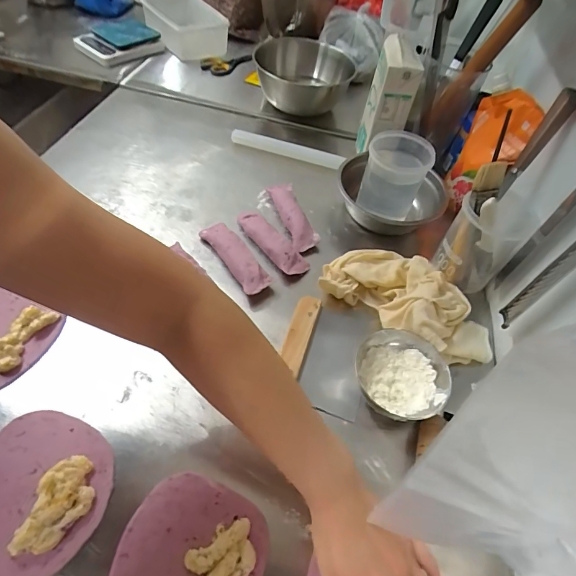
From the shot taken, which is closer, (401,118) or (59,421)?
(59,421)

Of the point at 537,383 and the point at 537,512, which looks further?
the point at 537,512

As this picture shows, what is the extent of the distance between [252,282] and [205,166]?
0.309m

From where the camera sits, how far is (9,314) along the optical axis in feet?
1.587

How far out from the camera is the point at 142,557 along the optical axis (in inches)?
13.77

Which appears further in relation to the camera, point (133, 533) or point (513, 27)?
point (513, 27)

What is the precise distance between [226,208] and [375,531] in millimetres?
516

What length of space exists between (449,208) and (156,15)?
0.825 meters

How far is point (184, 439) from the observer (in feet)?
1.384

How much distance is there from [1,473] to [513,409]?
0.469 metres

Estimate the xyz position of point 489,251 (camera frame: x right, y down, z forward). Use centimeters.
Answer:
(27.9, -5.0, 51.9)

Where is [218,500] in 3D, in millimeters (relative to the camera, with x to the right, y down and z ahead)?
(-71, 217, 383)

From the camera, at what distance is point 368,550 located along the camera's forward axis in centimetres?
30.6

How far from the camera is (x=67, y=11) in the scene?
3.328 ft

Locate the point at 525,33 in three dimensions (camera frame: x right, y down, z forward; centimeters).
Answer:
(37.7, -40.3, 59.4)

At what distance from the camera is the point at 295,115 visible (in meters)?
0.803

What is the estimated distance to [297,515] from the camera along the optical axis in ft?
1.260

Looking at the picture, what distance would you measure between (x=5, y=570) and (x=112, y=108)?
0.801 meters

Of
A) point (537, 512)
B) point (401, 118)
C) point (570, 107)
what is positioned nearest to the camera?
point (537, 512)

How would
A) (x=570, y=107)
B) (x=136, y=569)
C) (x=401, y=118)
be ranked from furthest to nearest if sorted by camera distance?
1. (x=401, y=118)
2. (x=570, y=107)
3. (x=136, y=569)

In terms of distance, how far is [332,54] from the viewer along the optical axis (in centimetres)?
84.2

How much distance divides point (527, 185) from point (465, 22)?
1.826 ft

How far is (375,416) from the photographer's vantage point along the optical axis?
476mm
